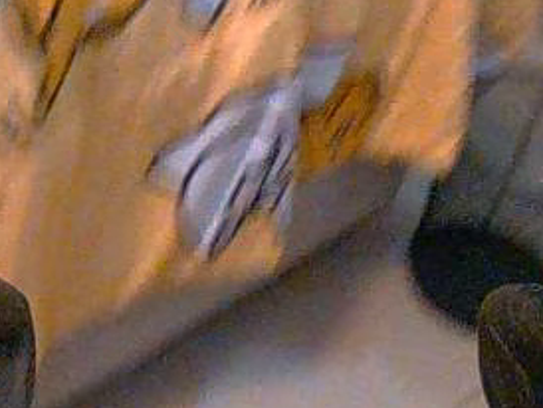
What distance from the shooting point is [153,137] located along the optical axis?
2.017ft

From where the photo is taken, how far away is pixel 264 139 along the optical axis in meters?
0.66

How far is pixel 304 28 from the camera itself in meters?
0.67

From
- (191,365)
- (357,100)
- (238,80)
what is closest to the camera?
(238,80)

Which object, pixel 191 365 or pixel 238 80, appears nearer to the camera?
pixel 238 80

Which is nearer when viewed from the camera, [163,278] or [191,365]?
[163,278]

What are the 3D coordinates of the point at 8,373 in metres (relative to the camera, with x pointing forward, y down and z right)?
(0.089, 0.019, -0.030)

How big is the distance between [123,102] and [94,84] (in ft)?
0.11

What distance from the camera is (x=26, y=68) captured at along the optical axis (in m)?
0.50

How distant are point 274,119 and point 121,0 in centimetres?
17.0

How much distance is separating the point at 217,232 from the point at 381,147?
0.839ft

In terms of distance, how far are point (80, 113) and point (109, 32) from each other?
0.194 ft

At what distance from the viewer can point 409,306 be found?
104.0 cm

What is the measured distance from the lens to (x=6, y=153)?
1.688ft

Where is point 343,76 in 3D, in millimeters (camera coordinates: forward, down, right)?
(764, -118, 65)

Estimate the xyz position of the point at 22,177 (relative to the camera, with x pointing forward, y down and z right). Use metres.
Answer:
(0.528, -0.018, -0.167)

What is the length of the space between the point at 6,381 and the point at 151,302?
27.45 inches

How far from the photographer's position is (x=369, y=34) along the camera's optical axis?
763mm

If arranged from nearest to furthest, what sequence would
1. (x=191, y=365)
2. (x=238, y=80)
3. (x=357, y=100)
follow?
(x=238, y=80)
(x=357, y=100)
(x=191, y=365)

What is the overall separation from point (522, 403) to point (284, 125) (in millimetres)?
581

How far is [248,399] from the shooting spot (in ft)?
2.99

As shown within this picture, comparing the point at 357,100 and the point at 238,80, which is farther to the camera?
the point at 357,100

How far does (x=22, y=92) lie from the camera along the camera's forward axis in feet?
1.65
